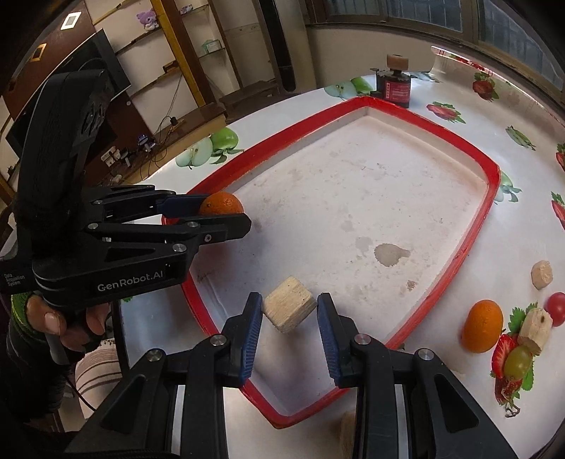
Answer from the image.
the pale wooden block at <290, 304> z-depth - 116 millimetres
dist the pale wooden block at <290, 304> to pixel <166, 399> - 80 millimetres
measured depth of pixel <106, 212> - 113 millimetres
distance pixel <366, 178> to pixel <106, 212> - 224 millimetres
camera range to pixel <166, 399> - 52 millimetres
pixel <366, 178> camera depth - 194 millimetres
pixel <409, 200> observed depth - 172 millimetres
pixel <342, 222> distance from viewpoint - 174 millimetres
